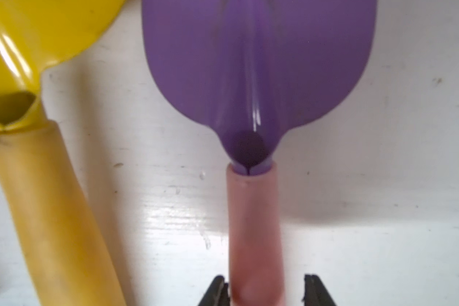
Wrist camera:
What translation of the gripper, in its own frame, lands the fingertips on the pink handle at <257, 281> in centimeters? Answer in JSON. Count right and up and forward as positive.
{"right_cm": -0.3, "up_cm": 1.2, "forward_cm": -0.7}
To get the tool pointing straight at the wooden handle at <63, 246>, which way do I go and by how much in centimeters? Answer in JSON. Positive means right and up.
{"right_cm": -6.8, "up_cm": 2.4}
